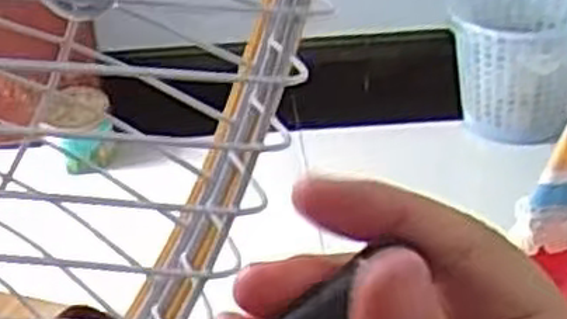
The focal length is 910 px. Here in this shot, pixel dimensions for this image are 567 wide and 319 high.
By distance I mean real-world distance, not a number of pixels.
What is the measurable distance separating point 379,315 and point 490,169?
1704mm

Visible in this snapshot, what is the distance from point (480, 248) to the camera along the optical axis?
0.21 metres

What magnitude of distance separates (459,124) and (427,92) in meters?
0.10

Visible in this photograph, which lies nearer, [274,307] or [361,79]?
[274,307]

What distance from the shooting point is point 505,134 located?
1808 millimetres

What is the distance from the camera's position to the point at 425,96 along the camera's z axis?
194.6 centimetres

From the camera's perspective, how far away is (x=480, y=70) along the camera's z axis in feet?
5.85

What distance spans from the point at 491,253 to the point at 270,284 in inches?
2.02

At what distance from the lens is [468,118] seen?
1871 millimetres

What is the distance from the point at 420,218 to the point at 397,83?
1.78 meters

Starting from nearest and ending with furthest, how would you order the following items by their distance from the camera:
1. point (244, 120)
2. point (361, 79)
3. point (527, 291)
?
point (244, 120) → point (527, 291) → point (361, 79)

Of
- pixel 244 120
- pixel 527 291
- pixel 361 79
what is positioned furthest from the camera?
pixel 361 79

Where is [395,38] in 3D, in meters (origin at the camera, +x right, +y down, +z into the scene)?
(0.232, -0.252, 1.930)

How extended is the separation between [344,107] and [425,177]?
24.1 cm

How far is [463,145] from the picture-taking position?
189.0cm

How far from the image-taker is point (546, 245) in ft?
3.51

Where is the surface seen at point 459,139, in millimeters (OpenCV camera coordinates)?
(356, -41, 1897)

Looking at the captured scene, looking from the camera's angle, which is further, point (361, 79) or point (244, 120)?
point (361, 79)

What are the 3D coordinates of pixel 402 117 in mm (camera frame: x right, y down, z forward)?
(254, -91, 1996)

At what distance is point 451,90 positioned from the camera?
1.91 m

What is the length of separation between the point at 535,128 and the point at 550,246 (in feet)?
2.36

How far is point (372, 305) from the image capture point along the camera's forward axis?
189mm
